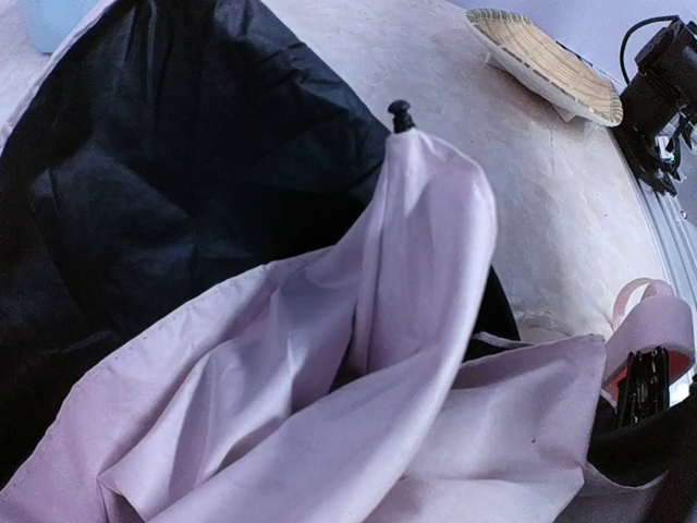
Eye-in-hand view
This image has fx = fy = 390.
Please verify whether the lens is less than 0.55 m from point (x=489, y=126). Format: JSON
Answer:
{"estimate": true}
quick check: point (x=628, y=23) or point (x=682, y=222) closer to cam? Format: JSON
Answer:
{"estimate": "point (x=682, y=222)"}
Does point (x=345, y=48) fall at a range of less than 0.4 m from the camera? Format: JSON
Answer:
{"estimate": true}
